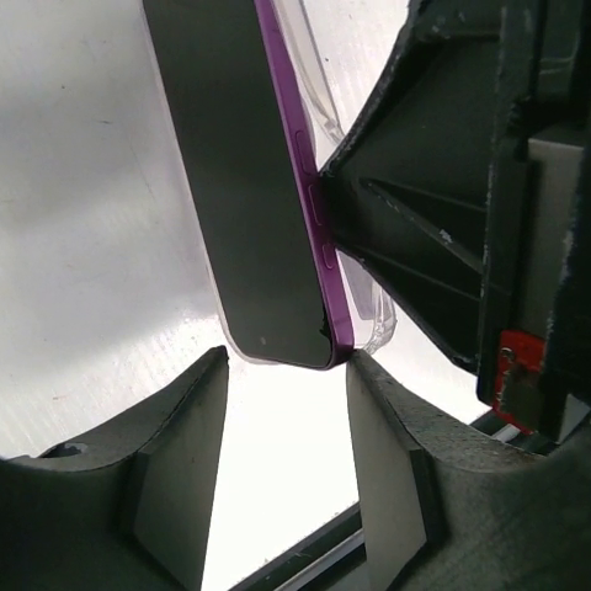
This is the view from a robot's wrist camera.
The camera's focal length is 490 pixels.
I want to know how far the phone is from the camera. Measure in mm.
That's 146 mm.
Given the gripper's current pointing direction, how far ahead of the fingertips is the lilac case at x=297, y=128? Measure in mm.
45 mm along the approach axis.
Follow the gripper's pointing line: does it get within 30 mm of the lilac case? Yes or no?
No
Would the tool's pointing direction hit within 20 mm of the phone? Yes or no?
No
